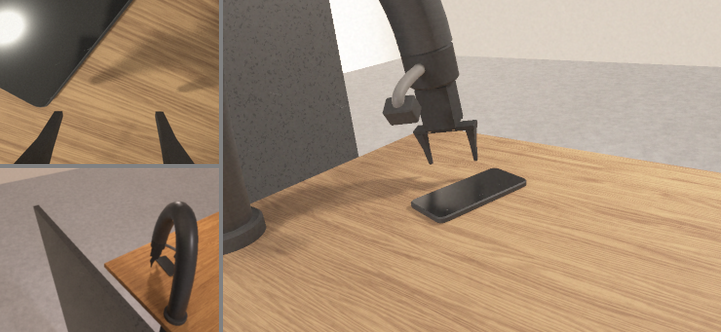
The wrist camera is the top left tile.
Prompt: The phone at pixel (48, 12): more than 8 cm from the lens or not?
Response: yes

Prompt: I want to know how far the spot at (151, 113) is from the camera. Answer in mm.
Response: 166

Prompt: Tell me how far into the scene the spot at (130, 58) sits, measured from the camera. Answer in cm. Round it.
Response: 14

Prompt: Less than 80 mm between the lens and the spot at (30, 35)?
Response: no

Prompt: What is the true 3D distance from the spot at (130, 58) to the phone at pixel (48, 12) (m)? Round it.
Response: 0.06

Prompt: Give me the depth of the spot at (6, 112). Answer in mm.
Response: 187

